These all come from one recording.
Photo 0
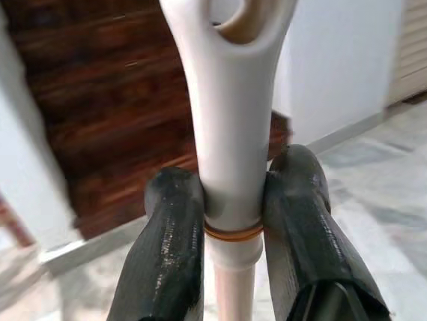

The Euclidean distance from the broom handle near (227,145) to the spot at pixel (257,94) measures 15mm.
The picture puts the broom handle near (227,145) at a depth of 79mm.
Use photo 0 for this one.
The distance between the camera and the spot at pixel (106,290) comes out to 981mm.
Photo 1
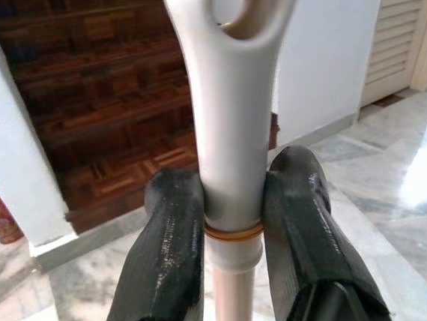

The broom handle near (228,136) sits 78mm from the camera.
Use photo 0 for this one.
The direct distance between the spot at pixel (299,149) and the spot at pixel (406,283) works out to 953mm.
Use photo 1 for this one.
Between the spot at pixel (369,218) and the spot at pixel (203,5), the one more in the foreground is the spot at pixel (203,5).
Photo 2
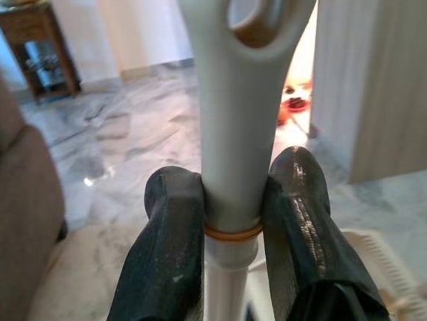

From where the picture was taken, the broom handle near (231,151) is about 79mm away.
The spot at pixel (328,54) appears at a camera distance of 1179mm.
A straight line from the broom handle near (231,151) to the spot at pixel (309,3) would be 37mm long.
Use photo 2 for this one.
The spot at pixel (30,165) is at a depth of 913mm.
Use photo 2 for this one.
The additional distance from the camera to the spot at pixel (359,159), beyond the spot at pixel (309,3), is 1076mm.
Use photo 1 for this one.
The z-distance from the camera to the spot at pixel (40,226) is 965mm.
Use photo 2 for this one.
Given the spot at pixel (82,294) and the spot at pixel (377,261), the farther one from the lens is the spot at pixel (82,294).
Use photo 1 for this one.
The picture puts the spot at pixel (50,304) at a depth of 928mm.
